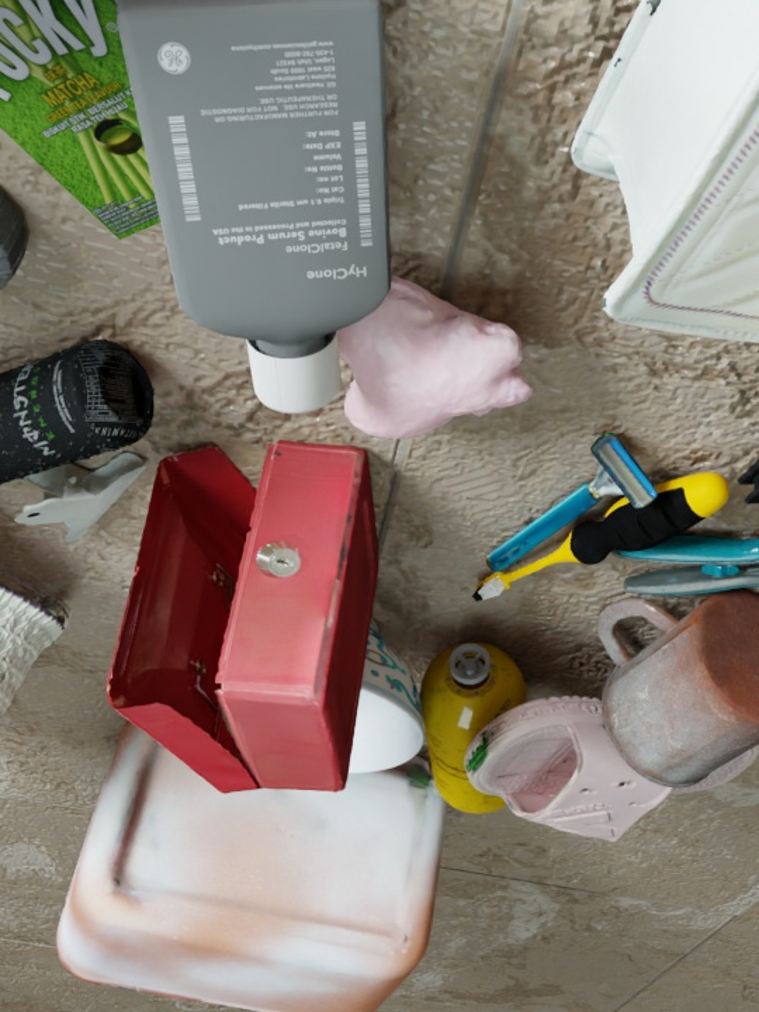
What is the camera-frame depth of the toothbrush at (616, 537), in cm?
71.6
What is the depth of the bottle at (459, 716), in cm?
86.4
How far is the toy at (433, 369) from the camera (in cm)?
57.7
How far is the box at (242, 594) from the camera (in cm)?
68.4
